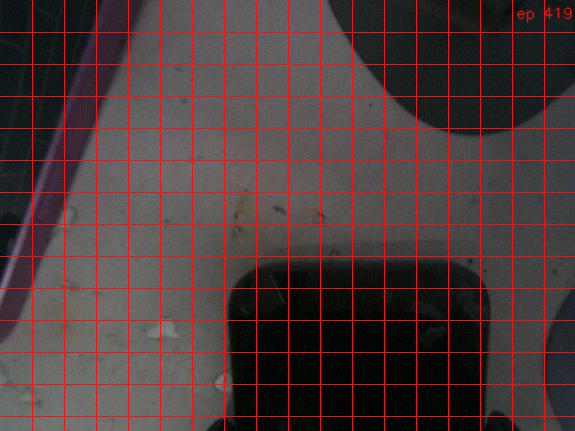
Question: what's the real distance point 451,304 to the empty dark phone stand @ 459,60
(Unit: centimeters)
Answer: Approximately 6.3 cm

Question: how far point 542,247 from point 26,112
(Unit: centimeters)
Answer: Approximately 13.8 cm

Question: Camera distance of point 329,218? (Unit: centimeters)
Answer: Approximately 9.1 cm

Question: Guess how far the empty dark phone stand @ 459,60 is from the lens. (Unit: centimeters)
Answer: Approximately 8.4 cm

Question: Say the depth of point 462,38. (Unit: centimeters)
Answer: Approximately 8.4 cm

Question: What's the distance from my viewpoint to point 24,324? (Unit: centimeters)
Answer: Approximately 10.3 cm

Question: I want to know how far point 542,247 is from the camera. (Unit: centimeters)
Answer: Approximately 8.3 cm

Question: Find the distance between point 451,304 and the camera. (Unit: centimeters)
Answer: Approximately 8.0 cm

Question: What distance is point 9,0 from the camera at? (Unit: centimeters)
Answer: Approximately 8.9 cm

